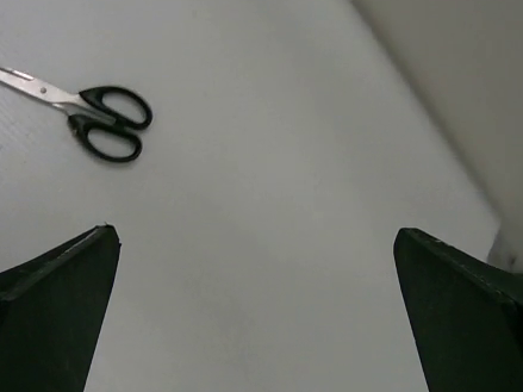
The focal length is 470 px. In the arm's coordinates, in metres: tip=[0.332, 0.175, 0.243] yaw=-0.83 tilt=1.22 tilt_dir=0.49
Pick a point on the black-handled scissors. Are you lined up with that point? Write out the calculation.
Black-handled scissors: pixel (86, 110)
Going straight down, the gripper lands at: (70, 277)
Error right in the image ≈ -0.004 m
Error up in the image ≈ 0.129 m
Image right, in the arm's axes = (cos(yaw), sin(yaw)) = (cos(-0.83), sin(-0.83)) = (0.675, -0.738)
Image up, in the arm's axes = (-sin(yaw), cos(yaw)) = (0.738, 0.675)
Move = error right · image right + error up · image up = -0.004 · (0.675, -0.738) + 0.129 · (0.738, 0.675) = (0.093, 0.090) m
Goal = tip + move = (0.332, 0.175) + (0.093, 0.090) = (0.425, 0.265) m
Distance to move = √(0.093² + 0.090²) = 0.129 m
Lined up (within 0.02 m)? 0.129 ≥ 0.02, so no
